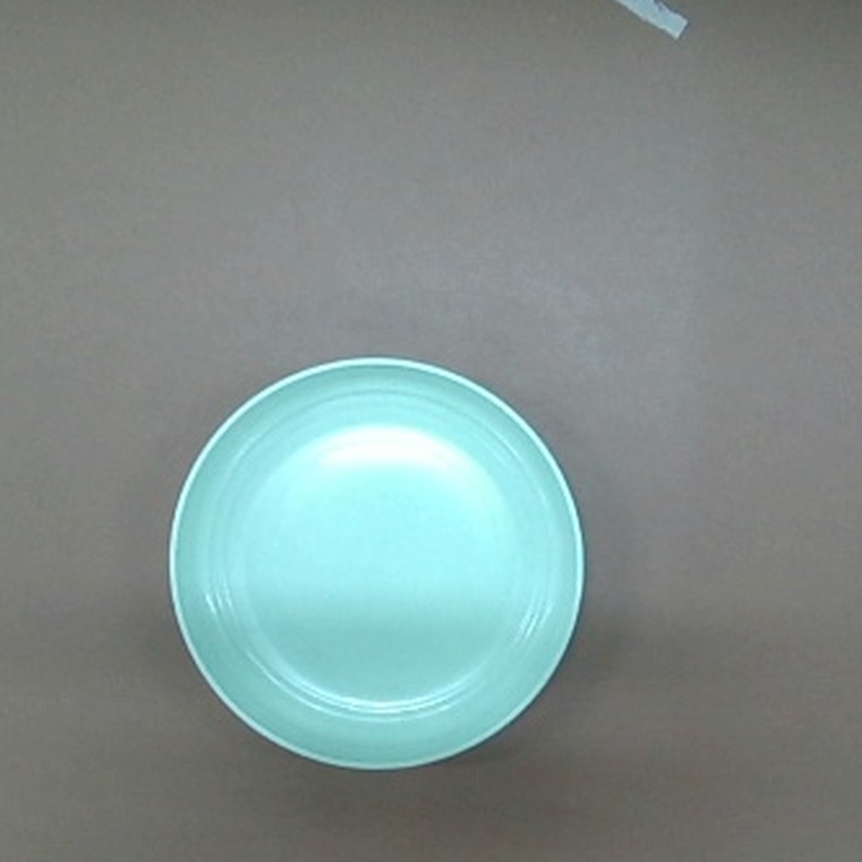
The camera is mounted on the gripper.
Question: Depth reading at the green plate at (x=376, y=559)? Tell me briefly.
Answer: It's roughly 19.6 in from the lens.

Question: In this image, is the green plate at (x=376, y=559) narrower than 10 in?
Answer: yes

